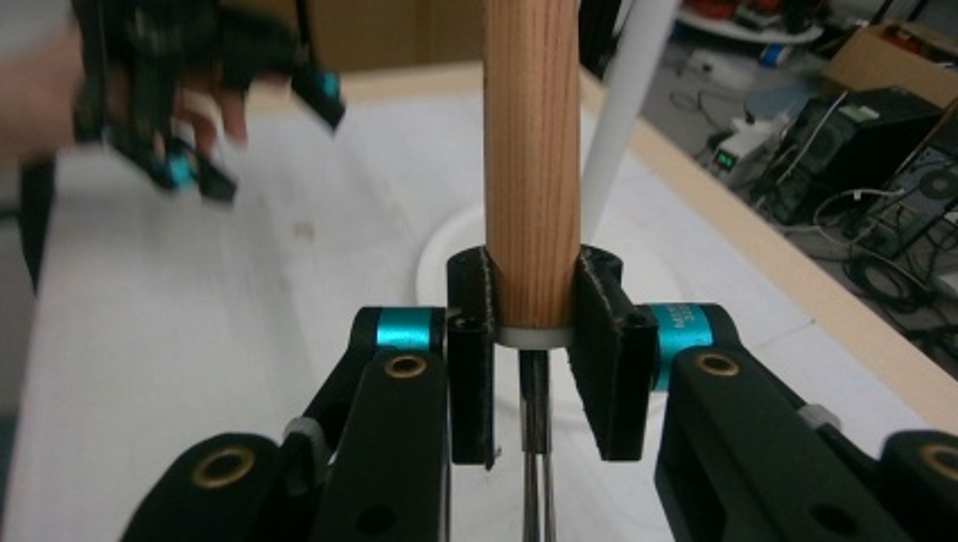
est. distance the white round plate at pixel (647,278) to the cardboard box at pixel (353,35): 1.621 meters
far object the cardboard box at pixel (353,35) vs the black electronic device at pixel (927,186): the cardboard box
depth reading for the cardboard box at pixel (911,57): 1.877 meters
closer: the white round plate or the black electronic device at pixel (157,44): the black electronic device
